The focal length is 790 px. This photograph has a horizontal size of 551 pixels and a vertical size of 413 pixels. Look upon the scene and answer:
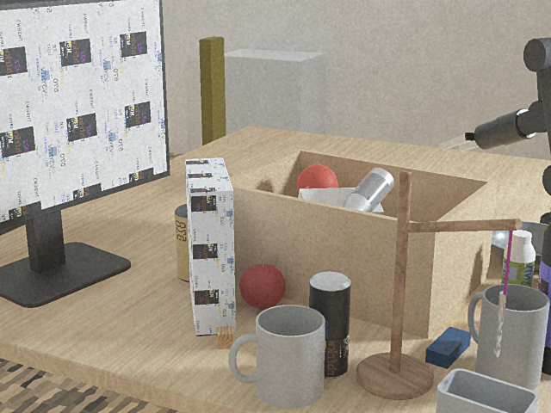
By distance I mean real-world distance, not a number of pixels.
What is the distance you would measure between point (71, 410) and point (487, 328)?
1.369 meters

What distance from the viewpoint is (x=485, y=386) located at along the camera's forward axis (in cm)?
89.4

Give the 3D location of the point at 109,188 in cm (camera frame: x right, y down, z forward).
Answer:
(-29.5, -3.1, 140.5)

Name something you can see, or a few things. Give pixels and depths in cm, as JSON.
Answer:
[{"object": "block", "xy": [448, 348], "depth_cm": 107.4}, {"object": "cube", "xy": [225, 337], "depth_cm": 110.6}, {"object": "bottle", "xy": [520, 260], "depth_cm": 124.9}, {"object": "mug", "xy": [286, 356], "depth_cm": 95.0}]

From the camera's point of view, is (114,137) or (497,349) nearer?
(497,349)

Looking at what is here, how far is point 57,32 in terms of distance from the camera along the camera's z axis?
1251 mm

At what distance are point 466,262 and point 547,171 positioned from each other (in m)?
0.375

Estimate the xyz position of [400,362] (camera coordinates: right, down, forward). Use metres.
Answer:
(0.162, 0.202, 1.024)

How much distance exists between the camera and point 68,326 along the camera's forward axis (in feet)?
3.858

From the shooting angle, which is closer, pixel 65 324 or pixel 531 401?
pixel 531 401

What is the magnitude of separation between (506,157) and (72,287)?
1241 millimetres

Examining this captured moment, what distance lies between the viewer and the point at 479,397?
2.963 ft

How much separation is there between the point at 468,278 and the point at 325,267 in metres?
0.237

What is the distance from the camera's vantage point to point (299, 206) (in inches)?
47.22

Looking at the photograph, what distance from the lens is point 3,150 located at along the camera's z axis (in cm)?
121.9

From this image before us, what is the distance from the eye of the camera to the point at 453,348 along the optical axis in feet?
3.515

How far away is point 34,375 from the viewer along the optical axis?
2.212 m

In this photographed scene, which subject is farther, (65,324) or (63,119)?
(63,119)
